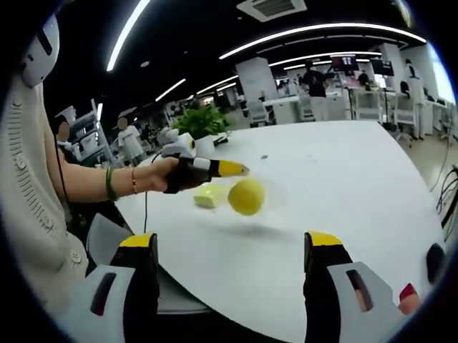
### What is the true length of the plant at <202, 121>, not its size in pixels (centimeters)?
35.0

### Could you figure out which of the yellow silicone block at <209, 196> and the plant at <202, 121> is farther away?
plant

### For the log: distance between the plant at <202, 121> and the yellow silicone block at <209, 196> (centimeters)?
57.8

